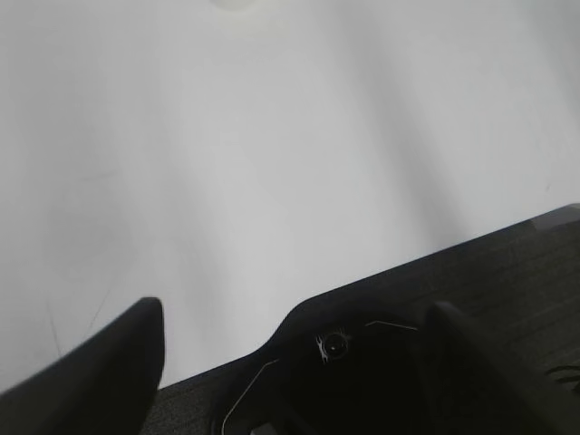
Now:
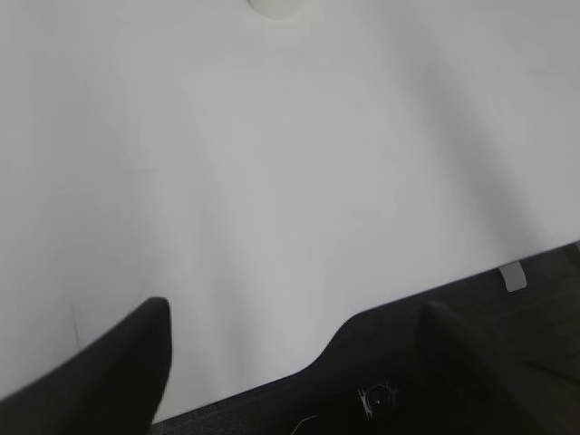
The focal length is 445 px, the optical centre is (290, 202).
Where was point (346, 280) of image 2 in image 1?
[296, 275]
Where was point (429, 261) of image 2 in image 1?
[368, 254]
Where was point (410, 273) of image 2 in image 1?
[352, 266]
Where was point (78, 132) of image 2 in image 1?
[39, 142]
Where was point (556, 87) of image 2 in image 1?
[494, 82]
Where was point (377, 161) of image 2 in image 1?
[326, 162]
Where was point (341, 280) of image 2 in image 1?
[291, 275]
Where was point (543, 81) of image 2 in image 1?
[482, 76]
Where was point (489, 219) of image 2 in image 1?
[423, 214]
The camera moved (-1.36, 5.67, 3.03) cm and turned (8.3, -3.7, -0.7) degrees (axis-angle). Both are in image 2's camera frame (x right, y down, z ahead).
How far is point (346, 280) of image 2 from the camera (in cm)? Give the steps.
Match in image 1: (296, 275)
Lens distortion: small
Without the rotation = (296, 275) rotated by (-8.3, 3.7, 0.7) degrees = (324, 344)
Parallax in y = 344 − 280 = 64 px
Pixels from centre = 344 − 202 = 142 px
Depth = (focal length × move down − pixels from centre × move ahead) / parallax = (445 × 5.67 − 142 × 3.03) / 64 = (2523.15 − 430.26) / 64 = 2092.89 / 64 = 32.7 cm
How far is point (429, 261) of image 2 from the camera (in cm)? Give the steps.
Match in image 1: (368, 254)
Lens distortion: small
Without the rotation = (368, 254) rotated by (-8.3, 3.7, 0.7) degrees = (400, 323)
Parallax in y = 323 − 261 = 62 px
Pixels from centre = 323 − 202 = 121 px
Depth = (focal length × move down − pixels from centre × move ahead) / parallax = (445 × 5.67 − 121 × 3.03) / 62 = (2523.15 − 366.63) / 62 = 2156.52 / 62 = 34.8 cm
